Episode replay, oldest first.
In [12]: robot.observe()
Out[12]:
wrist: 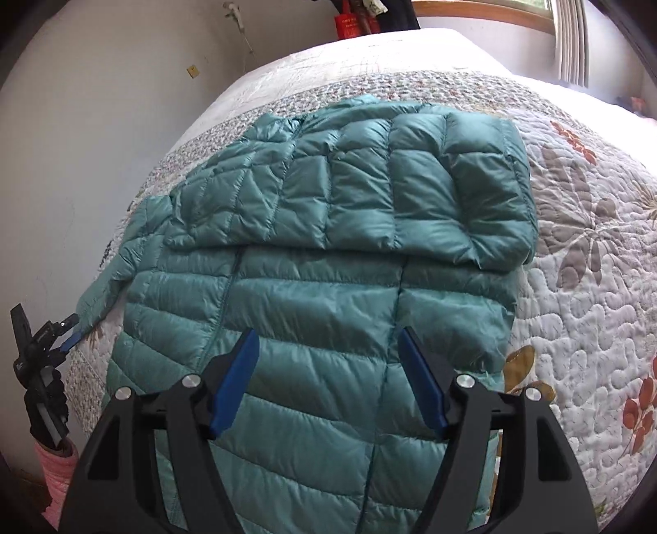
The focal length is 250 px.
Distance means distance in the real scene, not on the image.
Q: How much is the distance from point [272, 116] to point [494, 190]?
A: 13.3 inches
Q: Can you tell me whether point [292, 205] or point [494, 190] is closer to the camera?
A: point [494, 190]
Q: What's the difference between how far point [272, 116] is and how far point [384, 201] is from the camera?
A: 6.6 inches
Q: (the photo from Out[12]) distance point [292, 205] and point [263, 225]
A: 1.2 inches
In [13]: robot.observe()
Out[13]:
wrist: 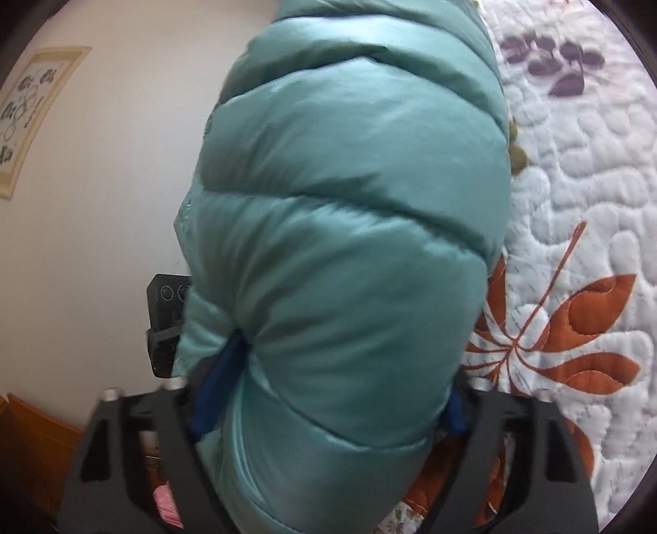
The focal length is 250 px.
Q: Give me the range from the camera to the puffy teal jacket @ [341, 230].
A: 2.3 inches
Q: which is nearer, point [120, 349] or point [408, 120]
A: point [408, 120]
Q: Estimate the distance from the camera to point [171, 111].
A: 28.2 inches
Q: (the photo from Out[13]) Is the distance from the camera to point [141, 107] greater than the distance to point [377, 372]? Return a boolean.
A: true
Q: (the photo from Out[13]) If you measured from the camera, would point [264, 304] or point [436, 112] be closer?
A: point [436, 112]
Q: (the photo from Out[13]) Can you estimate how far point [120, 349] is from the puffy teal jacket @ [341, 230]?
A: 33.0 inches
